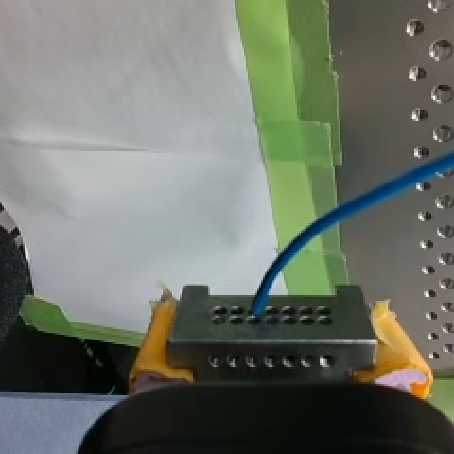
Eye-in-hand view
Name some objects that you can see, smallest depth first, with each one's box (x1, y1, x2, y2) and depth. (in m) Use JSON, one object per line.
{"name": "green tape", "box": [235, 0, 348, 295], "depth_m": 0.257}
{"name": "green tape", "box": [21, 295, 144, 346], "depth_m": 0.542}

